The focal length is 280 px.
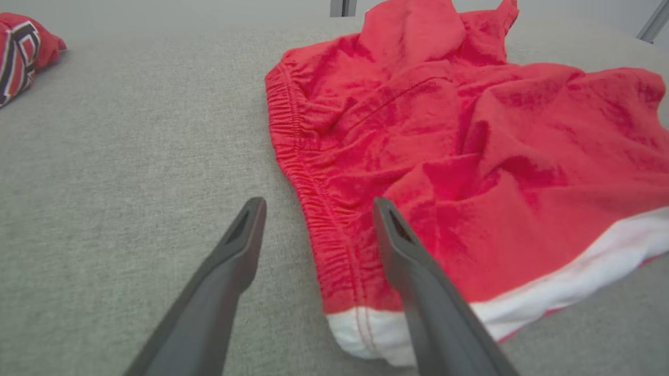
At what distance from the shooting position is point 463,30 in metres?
0.235

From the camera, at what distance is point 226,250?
0.078 metres

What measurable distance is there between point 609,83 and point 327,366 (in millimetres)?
290

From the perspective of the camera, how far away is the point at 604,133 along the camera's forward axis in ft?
0.655

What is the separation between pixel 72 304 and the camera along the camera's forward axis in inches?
4.37

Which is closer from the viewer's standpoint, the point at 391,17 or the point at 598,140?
the point at 598,140

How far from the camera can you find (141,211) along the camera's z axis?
0.140 meters

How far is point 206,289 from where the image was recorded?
67mm

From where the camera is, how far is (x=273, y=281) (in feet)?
0.408

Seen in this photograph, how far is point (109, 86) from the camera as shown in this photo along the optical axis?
0.698 ft

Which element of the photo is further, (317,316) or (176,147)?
(176,147)

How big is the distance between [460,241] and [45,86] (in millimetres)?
324

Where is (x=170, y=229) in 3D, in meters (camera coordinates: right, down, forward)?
(-0.080, 0.021, 0.135)

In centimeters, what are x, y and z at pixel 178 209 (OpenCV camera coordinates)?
(-8.1, 1.1, 14.2)

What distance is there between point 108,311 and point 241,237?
0.081m

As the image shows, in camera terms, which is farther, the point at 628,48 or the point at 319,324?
the point at 628,48

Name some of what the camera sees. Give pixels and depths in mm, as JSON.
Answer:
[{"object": "bare grey counter", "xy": [105, 161], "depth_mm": 158}, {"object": "red garment", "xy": [477, 161], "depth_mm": 159}]

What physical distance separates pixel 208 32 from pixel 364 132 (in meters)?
0.254
